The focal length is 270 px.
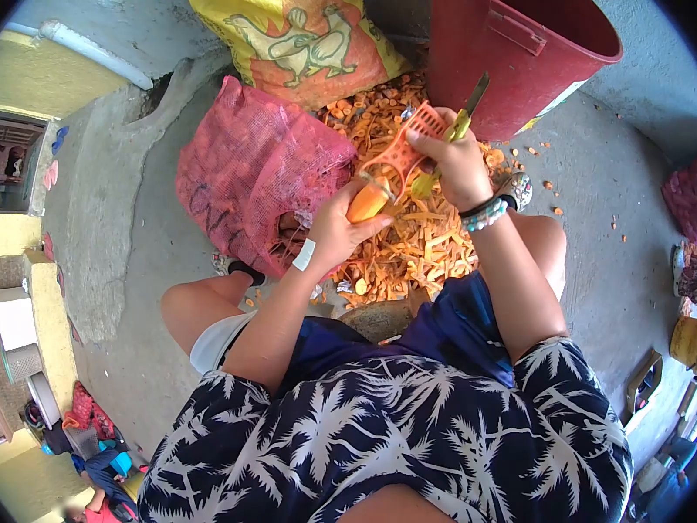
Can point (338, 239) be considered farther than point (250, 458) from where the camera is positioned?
Yes

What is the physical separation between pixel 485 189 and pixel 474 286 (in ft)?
0.497

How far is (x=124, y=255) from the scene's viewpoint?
965mm

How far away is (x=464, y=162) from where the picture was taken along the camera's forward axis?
23.6 cm

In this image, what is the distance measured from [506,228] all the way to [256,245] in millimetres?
558

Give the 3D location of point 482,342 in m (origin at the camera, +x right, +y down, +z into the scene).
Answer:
(0.175, 0.104, 0.307)

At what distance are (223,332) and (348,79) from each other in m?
0.706

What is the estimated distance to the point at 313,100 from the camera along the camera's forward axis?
685 millimetres

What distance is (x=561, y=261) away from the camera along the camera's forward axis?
30.5 cm

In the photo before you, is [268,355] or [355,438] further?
[268,355]

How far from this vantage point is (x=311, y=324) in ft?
1.535

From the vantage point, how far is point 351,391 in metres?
0.220

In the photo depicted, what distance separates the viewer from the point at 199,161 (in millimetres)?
672

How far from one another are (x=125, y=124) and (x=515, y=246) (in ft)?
5.681

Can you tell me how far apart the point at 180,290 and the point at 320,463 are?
406 millimetres

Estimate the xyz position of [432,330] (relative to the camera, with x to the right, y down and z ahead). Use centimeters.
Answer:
(12.4, 10.1, 37.3)

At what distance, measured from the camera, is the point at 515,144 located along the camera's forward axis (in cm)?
69.2

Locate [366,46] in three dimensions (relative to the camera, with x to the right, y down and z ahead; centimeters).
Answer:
(5.6, -59.9, 56.7)

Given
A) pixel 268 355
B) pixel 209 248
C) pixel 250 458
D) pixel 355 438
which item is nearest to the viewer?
pixel 250 458

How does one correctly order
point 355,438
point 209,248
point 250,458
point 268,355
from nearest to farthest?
point 250,458 → point 355,438 → point 268,355 → point 209,248

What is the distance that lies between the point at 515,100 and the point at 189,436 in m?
0.747

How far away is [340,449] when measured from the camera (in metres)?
0.158
